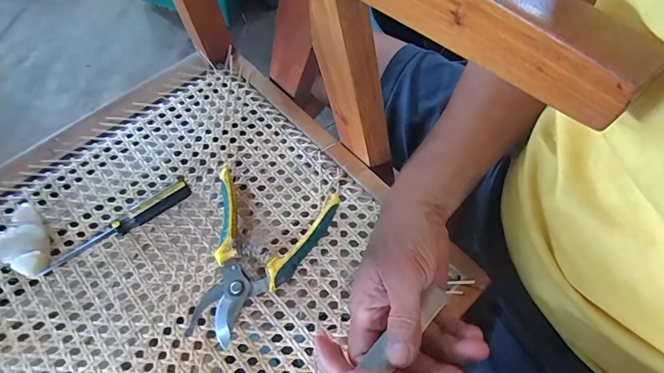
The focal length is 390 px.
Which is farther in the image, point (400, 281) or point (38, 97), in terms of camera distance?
point (38, 97)

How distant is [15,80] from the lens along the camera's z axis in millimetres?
1083

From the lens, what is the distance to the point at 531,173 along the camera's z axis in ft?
1.050

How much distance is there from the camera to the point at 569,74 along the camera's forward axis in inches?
8.06

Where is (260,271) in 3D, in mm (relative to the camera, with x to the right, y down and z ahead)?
(-75, 90, 412)

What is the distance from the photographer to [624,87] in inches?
7.41

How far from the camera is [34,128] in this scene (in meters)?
1.084

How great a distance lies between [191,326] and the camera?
385mm

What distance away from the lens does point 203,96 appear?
0.513 metres

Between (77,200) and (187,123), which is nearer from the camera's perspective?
(77,200)

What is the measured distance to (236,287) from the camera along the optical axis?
0.389 metres

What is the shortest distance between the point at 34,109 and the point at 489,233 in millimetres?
1223

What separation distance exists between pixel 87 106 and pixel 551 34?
121.8 cm

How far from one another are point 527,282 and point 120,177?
0.443 meters

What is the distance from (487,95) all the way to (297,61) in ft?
0.668

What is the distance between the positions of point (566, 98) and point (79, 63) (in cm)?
128.5

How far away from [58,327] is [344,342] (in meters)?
0.281

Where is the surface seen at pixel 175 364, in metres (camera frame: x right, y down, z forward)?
(-0.149, 0.169, 0.369)

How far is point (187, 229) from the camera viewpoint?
0.430 m

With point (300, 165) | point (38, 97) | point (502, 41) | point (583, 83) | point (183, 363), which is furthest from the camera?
point (38, 97)

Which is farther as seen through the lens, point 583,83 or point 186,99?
point 186,99

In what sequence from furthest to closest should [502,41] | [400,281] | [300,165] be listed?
[300,165] → [400,281] → [502,41]

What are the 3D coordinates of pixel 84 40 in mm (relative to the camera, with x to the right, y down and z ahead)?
(-766, -451, 1205)
